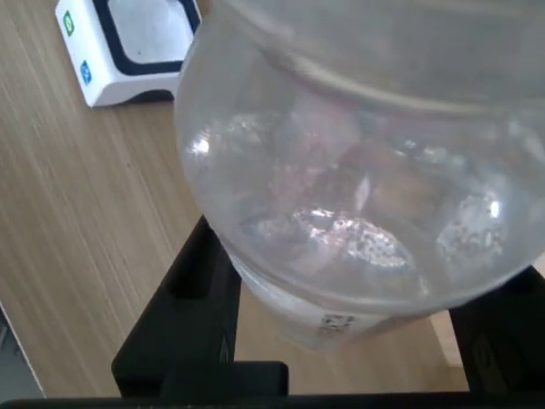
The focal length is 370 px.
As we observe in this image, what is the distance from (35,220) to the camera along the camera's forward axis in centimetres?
31.5

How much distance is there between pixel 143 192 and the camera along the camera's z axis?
1.215ft

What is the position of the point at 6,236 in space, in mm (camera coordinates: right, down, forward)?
(-205, 25, 302)

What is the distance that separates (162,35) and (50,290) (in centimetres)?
23.9

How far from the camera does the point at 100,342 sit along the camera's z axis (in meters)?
0.324

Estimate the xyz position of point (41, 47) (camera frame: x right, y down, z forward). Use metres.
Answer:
(-0.204, -0.140, 0.344)

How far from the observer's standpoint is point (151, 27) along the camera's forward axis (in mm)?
342

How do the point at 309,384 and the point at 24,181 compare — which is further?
the point at 309,384

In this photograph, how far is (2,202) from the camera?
0.306 meters

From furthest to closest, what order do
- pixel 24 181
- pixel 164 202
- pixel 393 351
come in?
pixel 393 351 → pixel 164 202 → pixel 24 181

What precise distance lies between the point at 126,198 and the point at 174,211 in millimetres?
47

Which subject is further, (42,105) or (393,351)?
(393,351)

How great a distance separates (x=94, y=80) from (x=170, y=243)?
6.33 inches

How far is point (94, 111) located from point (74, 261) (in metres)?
0.139

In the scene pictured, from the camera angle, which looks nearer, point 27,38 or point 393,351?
point 27,38

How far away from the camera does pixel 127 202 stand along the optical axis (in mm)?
360

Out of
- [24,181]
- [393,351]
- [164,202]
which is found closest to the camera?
[24,181]

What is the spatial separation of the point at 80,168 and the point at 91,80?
0.078 meters

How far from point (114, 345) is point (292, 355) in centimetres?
19.1

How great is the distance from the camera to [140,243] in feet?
1.177

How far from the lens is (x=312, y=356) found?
1.456 feet

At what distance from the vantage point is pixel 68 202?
1.089 feet

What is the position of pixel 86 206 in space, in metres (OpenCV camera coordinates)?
(-0.162, 0.001, 0.339)
